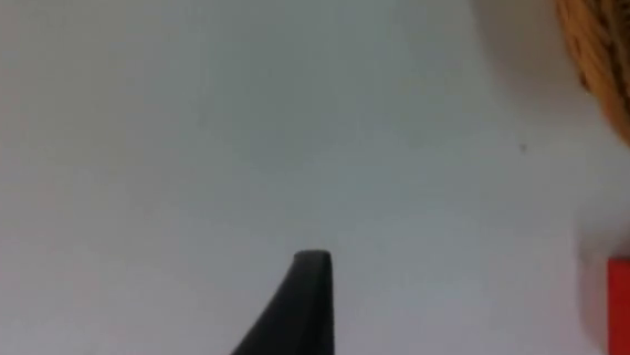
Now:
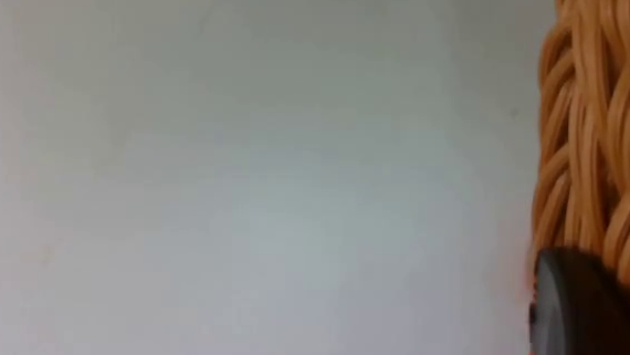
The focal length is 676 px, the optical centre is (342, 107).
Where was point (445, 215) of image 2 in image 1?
[467, 259]
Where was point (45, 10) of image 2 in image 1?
[59, 136]
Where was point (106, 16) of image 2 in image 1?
[106, 131]
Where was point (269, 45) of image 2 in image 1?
[249, 128]
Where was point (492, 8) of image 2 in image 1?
[463, 52]
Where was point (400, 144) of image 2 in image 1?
[399, 195]
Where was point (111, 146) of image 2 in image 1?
[126, 238]
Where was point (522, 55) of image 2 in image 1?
[509, 89]
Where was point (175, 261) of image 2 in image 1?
[199, 335]
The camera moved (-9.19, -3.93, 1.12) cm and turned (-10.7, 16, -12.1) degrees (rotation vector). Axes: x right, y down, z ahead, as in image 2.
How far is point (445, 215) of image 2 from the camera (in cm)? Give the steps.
Match in image 1: (467, 259)
Lens distortion: small
With the camera's turn undone = (467, 259) rotated by (10.7, -16, 12.1) degrees = (256, 132)
Disparity in x = 256 - 445 = -189 px
Pixels from centre = 256 - 342 = -86 px
Depth = (focal length × move right - pixels from centre × move ahead) / disparity = (676 × (-9.19) - (-86) × 1.12) / (-189) = (-6212.44 - (-96.32)) / (-189) = -6116.12 / (-189) = 32.4 cm
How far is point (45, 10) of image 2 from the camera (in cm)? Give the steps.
Match in image 1: (59, 136)
Lens distortion: small
With the camera's turn undone = (59, 136) rotated by (10.7, -16, 12.1) degrees = (-193, -93)
Disparity in x = -193 - 45 = -238 px
Pixels from centre = -193 - 342 = -535 px
Depth = (focal length × move right - pixels from centre × move ahead) / disparity = (676 × (-9.19) - (-535) × 1.12) / (-238) = (-6212.44 - (-599.2)) / (-238) = -5613.24 / (-238) = 23.6 cm
